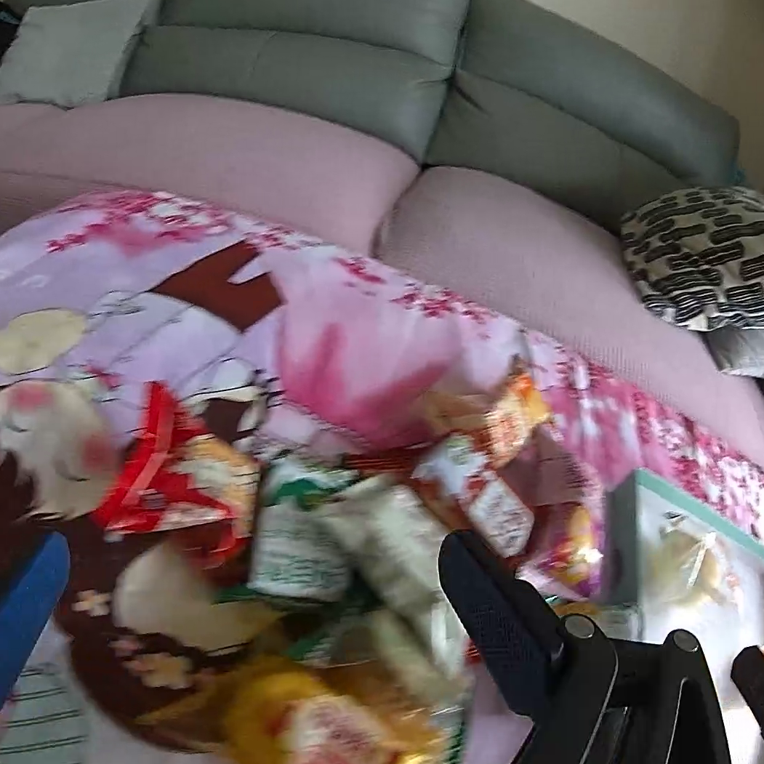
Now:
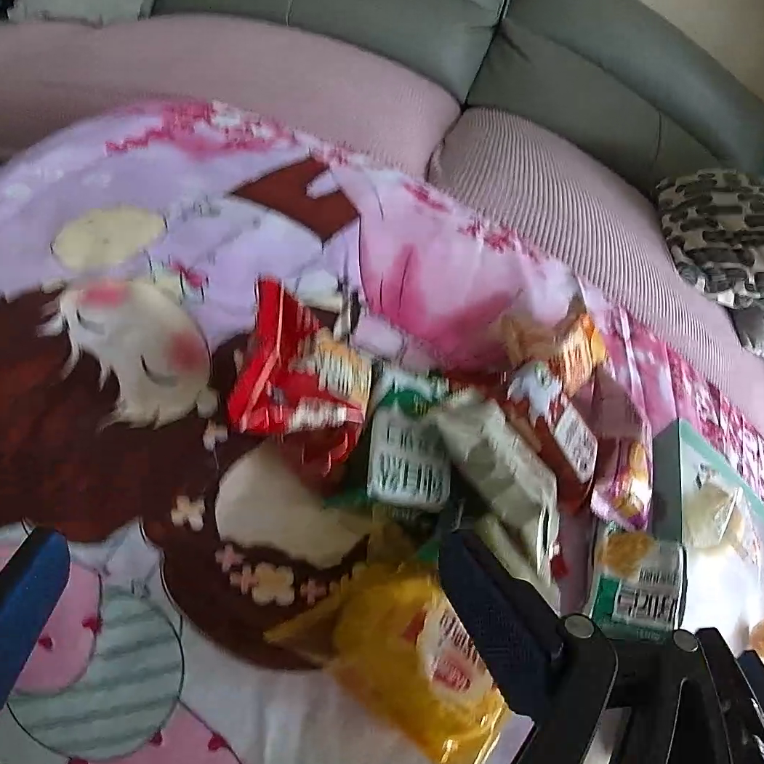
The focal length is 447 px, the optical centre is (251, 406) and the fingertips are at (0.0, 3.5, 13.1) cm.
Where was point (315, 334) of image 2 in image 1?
[195, 438]
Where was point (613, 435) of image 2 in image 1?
[550, 501]
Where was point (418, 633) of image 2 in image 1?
[284, 729]
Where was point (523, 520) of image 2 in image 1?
[419, 610]
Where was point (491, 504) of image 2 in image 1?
[382, 596]
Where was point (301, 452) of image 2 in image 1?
[195, 548]
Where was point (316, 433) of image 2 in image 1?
[199, 532]
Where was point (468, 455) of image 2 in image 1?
[360, 547]
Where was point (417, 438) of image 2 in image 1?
[310, 531]
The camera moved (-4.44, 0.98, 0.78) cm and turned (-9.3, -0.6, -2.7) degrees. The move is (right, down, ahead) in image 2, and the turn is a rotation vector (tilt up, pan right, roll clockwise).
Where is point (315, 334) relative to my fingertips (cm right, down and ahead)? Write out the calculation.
In image 1: (195, 438)
Lens distortion: small
Corrected for the turn = (195, 438) rotated by (9.3, 0.6, 2.7) degrees = (200, 363)
Parallax in x = 200 − 315 = -115 px
Pixels from centre = 200 − 251 = -51 px
Depth = (focal length × move right − pixels from centre × move ahead) / parallax = (447 × (-4.44) − (-51) × 0.78) / (-115) = (-1984.68 − (-39.78)) / (-115) = -1944.9 / (-115) = 16.9 cm
Right of the camera = (x − centre x) × depth / focal length = (315 − 251) × 16.9 / 447 = 2.4 cm
Down from the camera = (y − centre y) × depth / focal length = (334 − 406) × 16.9 / 447 = -2.7 cm
Offset = (right, down, depth) − fingertips = (2.4, -2.7, 16.9) − (0.0, 3.5, 13.1) = (2.4, -6.2, 3.8) cm
Between the fingers? no
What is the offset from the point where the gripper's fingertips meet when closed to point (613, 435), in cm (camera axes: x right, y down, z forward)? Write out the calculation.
In image 1: (550, 501)
Lens distortion: too large to triangulate
Depth by eye ≈ 18.8 cm
Right of the camera ≈ 20.2 cm
Down from the camera ≈ 1.6 cm
Offset = (right, down, depth) − fingertips = (20.2, 1.6, 18.8) − (0.0, 3.5, 13.1) = (20.2, -1.9, 5.7) cm
Between the fingers? no
